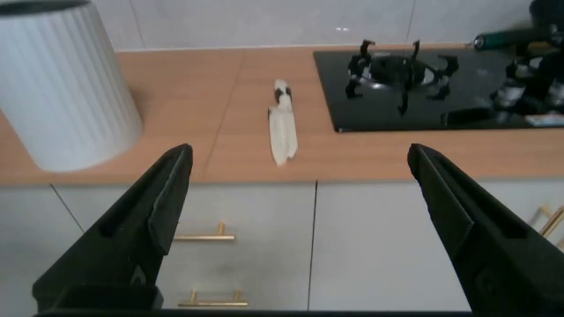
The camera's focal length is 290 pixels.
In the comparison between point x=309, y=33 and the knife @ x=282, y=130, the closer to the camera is the knife @ x=282, y=130.
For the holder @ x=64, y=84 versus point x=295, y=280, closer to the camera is the holder @ x=64, y=84.
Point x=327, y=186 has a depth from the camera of 42.2 centimetres.
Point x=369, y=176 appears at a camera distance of 39.6 centimetres.
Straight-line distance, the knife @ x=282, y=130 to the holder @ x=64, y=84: 28.7 centimetres.
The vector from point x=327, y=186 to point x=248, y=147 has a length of 13.2 centimetres.
